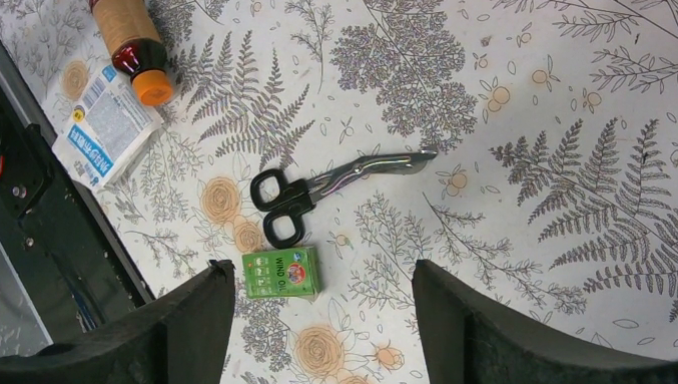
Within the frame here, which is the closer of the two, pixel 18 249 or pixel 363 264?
pixel 363 264

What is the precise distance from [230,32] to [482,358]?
1.132ft

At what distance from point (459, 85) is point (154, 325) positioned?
259 millimetres

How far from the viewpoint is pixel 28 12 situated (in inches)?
18.13

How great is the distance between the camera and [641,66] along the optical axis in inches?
10.12

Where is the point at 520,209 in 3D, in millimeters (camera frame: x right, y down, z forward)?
(115, 11, 278)

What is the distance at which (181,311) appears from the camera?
0.095 m

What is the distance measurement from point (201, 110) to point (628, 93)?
0.308 meters

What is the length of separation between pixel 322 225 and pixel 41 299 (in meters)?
0.334

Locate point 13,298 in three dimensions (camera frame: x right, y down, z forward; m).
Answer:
(-0.362, 0.118, 0.459)

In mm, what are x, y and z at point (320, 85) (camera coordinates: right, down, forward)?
(-14, -80, 331)

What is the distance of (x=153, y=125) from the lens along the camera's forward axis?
14.66 inches

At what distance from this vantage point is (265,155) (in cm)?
34.8

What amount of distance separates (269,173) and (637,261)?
25.1 cm

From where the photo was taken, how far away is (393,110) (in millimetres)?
310

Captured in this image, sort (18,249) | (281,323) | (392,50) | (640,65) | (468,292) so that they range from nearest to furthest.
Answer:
(468,292), (640,65), (392,50), (281,323), (18,249)

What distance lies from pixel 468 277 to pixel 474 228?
0.108 feet

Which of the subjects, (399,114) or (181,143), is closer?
(399,114)

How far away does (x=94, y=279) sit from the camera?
0.414 meters

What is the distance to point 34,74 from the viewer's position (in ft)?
1.495

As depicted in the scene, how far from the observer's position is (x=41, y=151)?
44.5 cm

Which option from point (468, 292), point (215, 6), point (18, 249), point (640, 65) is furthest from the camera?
point (18, 249)

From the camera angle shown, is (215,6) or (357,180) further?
(215,6)
